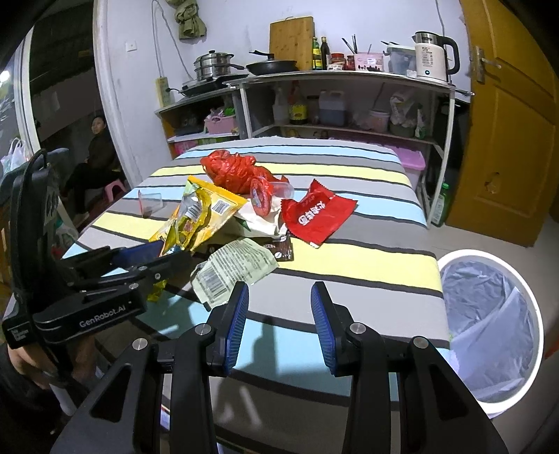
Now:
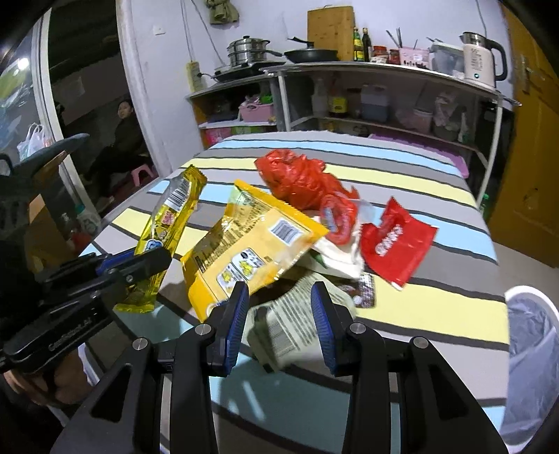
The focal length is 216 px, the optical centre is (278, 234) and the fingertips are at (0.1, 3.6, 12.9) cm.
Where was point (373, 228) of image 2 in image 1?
[294, 203]
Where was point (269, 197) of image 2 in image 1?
[211, 185]
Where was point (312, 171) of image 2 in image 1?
[242, 164]
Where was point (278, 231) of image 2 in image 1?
[216, 208]
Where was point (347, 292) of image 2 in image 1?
[270, 249]
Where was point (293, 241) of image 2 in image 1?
[224, 211]
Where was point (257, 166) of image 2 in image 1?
[202, 164]
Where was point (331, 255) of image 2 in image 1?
[254, 221]
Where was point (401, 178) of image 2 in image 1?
[335, 168]
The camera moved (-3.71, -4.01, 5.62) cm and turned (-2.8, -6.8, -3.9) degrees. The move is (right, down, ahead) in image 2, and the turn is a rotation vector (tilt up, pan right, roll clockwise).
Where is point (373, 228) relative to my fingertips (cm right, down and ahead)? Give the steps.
Match in image 1: (294, 203)
Lens distortion: too large to triangulate
Depth by eye ≈ 18.3 cm
Right of the camera ≈ 8.7 cm
Down from the camera ≈ -0.6 cm
Offset = (right, down, depth) - fingertips = (8.7, -0.6, 18.3) - (0.1, 3.6, 12.9) = (8.6, -4.2, 5.4) cm
Between the fingers? no
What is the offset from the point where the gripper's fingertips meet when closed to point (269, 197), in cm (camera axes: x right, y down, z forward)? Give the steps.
Match in image 1: (211, 185)
Lens distortion: too large to triangulate
Depth by eye ≈ 18.5 cm
Right of the camera = (x - centre x) * depth / focal length = (269 - 278) * 18.5 / 216 = -0.8 cm
Down from the camera = (y - centre y) * depth / focal length = (197 - 234) * 18.5 / 216 = -3.2 cm
Offset = (right, down, depth) - fingertips = (-0.8, -3.2, 18.5) - (0.1, 3.6, 12.9) = (-0.9, -6.8, 5.6) cm
Between the fingers? no
